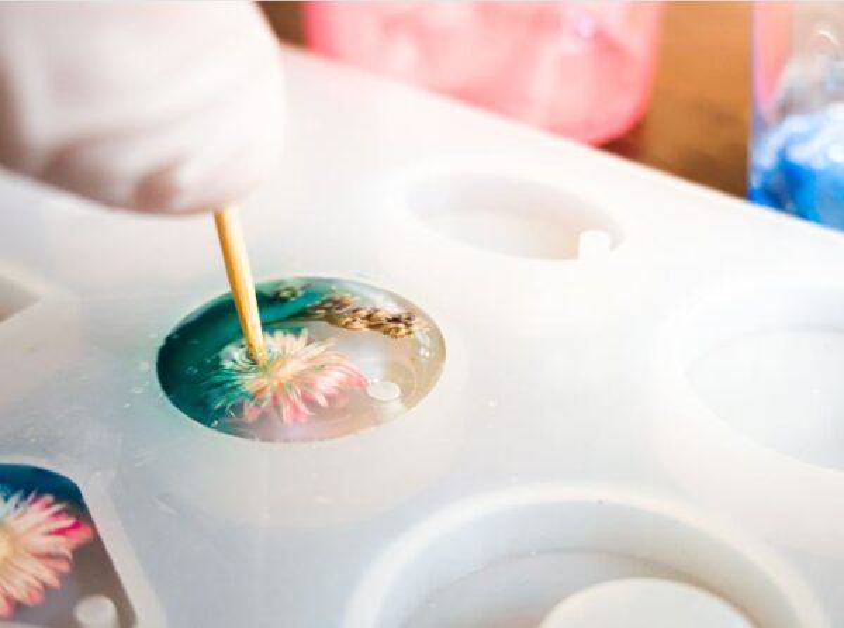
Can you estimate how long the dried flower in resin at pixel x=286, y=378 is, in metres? roughly 0.02 m
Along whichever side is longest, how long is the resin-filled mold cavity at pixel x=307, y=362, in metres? roughly 0.04 m
